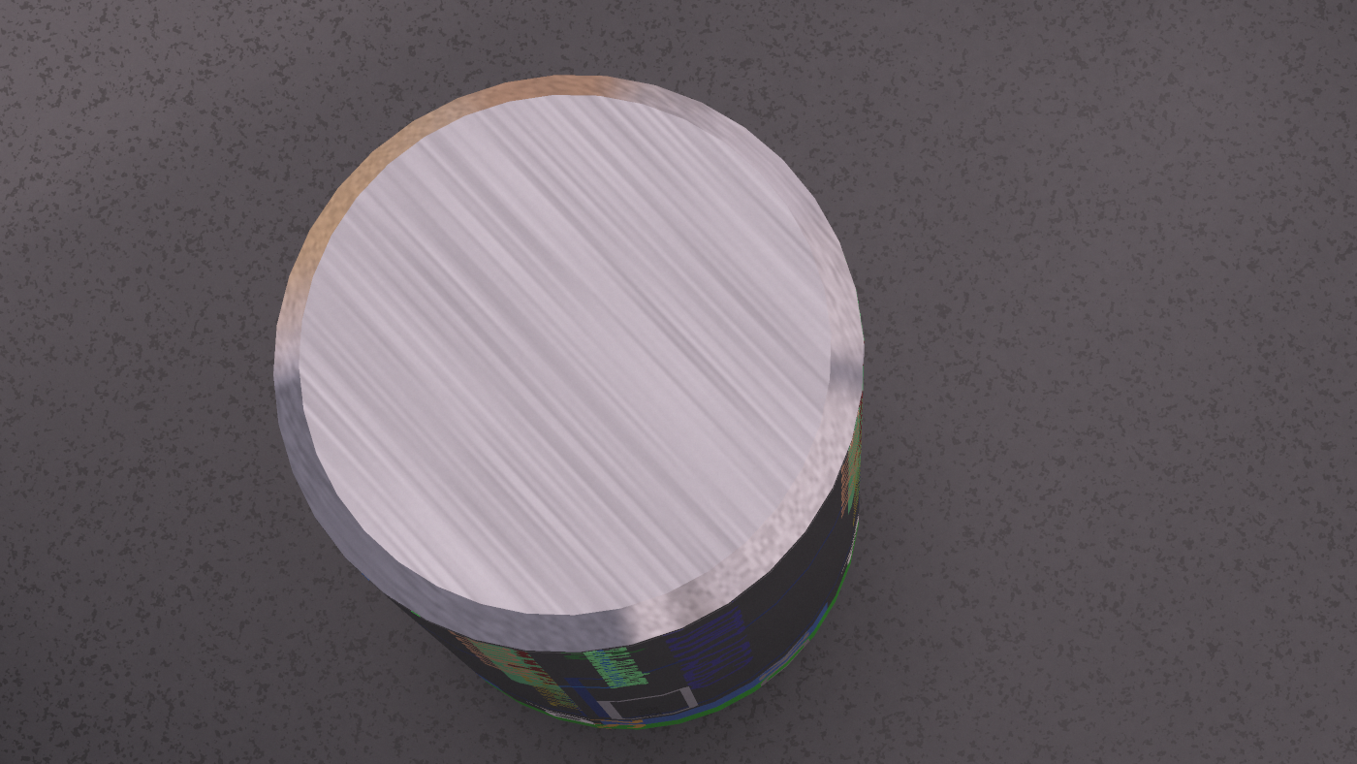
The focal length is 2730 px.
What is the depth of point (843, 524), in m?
0.380
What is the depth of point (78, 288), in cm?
45.7
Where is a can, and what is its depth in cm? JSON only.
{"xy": [583, 396], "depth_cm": 33.5}
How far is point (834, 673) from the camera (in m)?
0.436
